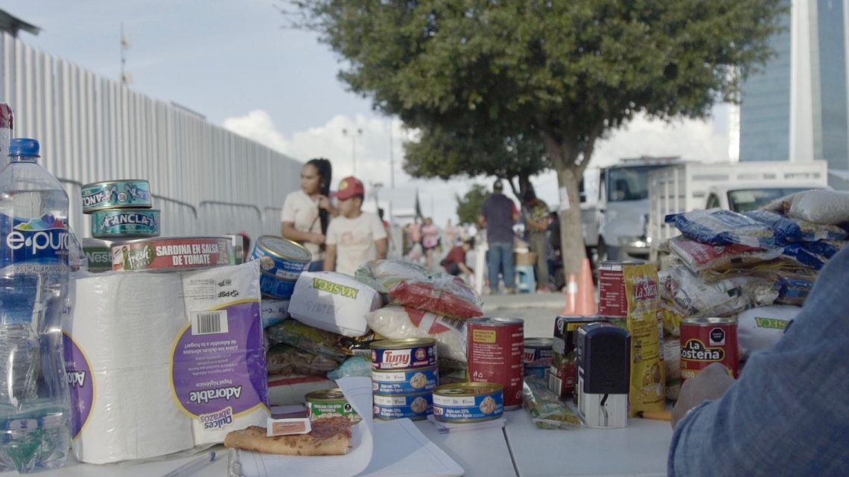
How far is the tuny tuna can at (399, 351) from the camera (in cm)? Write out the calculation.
Endpoints: (371, 356), (436, 352)
Physical size ≈ 18.5 cm
Size in the image = √((436 - 371)² + (356 - 352)²) = 65 px
Focal length ≈ 790 px
Depth = focal length × physical size / size in the image = 790 × 18.5 / 65 = 224.8 cm
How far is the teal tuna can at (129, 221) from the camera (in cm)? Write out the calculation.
Endpoints: (90, 224), (160, 222)
Physical size ≈ 20.1 cm
Size in the image = √((160 - 90)² + (224 - 222)²) = 70 px
Depth = focal length × physical size / size in the image = 790 × 20.1 / 70 = 226.8 cm
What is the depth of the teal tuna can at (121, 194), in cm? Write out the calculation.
Endpoints: (81, 199), (151, 192)
Physical size ≈ 20.1 cm
Size in the image = √((151 - 81)² + (199 - 192)²) = 70 px
Depth = focal length × physical size / size in the image = 790 × 20.1 / 70 = 226.8 cm
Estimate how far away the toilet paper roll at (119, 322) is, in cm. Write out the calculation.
Endpoints: (69, 319), (185, 319)
Physical size ≈ 27.4 cm
Size in the image = 185 - 69 = 116 px
Depth = focal length × physical size / size in the image = 790 × 27.4 / 116 = 186.6 cm
